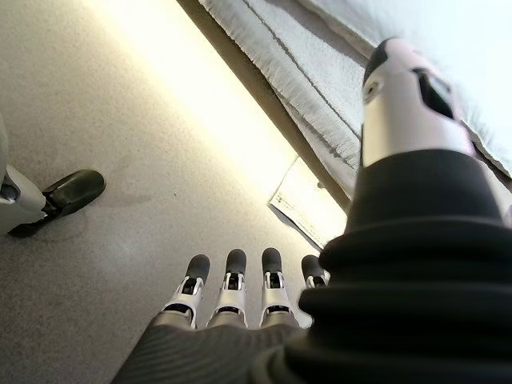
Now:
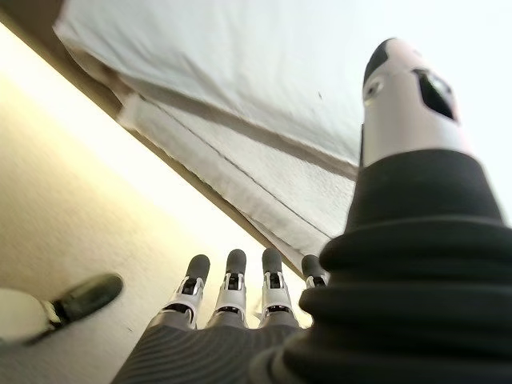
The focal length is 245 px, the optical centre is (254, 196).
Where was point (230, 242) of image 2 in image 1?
[253, 141]
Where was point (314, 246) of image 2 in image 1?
[333, 133]
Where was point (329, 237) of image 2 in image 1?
[346, 124]
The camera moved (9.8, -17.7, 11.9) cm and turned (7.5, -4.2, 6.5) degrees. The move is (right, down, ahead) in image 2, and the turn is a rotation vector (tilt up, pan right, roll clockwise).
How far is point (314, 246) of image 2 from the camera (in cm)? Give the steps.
Match in image 1: (333, 133)
Lens distortion: small
Without the rotation = (333, 133) rotated by (-7.5, 4.2, -6.5) degrees = (345, 156)
Disparity in y = 156 - 246 = -90 px
Pixels from centre = 156 - 196 = -40 px
Depth = (focal length * move down - pixels from centre * move ahead) / disparity = (245 * (-17.7) - (-40) * 11.9) / (-90) = (-4336.5 - (-476)) / (-90) = -3860.5 / (-90) = 42.9 cm
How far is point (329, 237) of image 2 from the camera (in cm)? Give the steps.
Match in image 1: (346, 124)
Lens distortion: small
Without the rotation = (346, 124) rotated by (-7.5, 4.2, -6.5) degrees = (357, 145)
Disparity in y = 145 - 237 = -92 px
Pixels from centre = 145 - 196 = -51 px
Depth = (focal length * move down - pixels from centre * move ahead) / disparity = (245 * (-17.7) - (-51) * 11.9) / (-92) = (-4336.5 - (-606.9)) / (-92) = -3729.6 / (-92) = 40.5 cm
